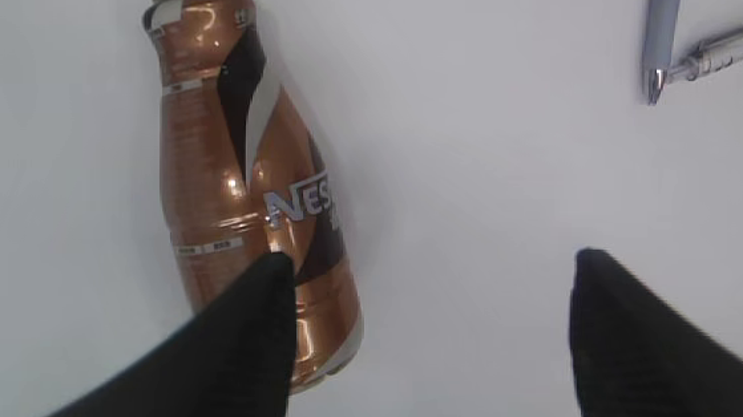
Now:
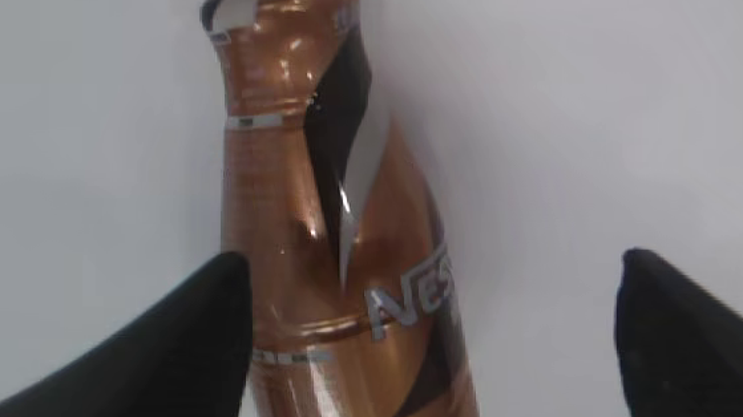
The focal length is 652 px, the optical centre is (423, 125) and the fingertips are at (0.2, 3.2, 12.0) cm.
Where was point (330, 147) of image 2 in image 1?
[235, 100]
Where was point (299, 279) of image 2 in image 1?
[217, 190]
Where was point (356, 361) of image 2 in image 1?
[260, 245]
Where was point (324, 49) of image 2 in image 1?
[230, 36]
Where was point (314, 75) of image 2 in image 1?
[223, 52]
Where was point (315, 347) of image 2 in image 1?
[230, 236]
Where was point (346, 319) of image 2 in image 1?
[252, 216]
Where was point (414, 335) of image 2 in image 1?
[301, 228]
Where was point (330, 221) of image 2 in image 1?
[237, 148]
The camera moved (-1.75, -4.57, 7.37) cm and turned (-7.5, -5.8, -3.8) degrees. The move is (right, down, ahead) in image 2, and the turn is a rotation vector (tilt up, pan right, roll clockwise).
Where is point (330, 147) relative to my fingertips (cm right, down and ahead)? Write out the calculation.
Match in image 1: (235, 100)
Lens distortion: small
Without the rotation = (235, 100) rotated by (7.5, 5.8, 3.8) degrees = (307, 5)
Disparity in y = 5 - 147 = -142 px
Pixels from centre = 5 - 125 = -120 px
Depth = (focal length · move down - pixels from centre · move ahead) / disparity = (652 · (-4.57) - (-120) · 7.37) / (-142) = (-2979.64 - (-884.4)) / (-142) = -2095.24 / (-142) = 14.8 cm
Right of the camera = (x - centre x) · depth / focal length = (330 - 423) · 14.8 / 652 = -2.1 cm
Down from the camera = (y - centre y) · depth / focal length = (147 - 125) · 14.8 / 652 = 0.5 cm
Offset = (right, down, depth) - fingertips = (-2.1, 0.5, 14.8) - (0.2, 3.2, 12.0) = (-2.3, -2.7, 2.8) cm
Between the fingers? no
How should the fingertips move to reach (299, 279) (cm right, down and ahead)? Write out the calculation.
Match in image 1: (217, 190)
Lens distortion: small
Without the rotation = (217, 190) rotated by (7.5, 5.8, 3.8) degrees = (287, 93)
Disparity in y = 93 - 279 = -186 px
Pixels from centre = 93 - 125 = -32 px
Depth = (focal length · move down - pixels from centre · move ahead) / disparity = (652 · (-4.57) - (-32) · 7.37) / (-186) = (-2979.64 - (-235.84)) / (-186) = -2743.8 / (-186) = 14.8 cm
Right of the camera = (x - centre x) · depth / focal length = (299 - 423) · 14.8 / 652 = -2.8 cm
Down from the camera = (y - centre y) · depth / focal length = (279 - 125) · 14.8 / 652 = 3.5 cm
Offset = (right, down, depth) - fingertips = (-2.8, 3.5, 14.8) - (0.2, 3.2, 12.0) = (-3.0, 0.3, 2.8) cm
Between the fingers? no
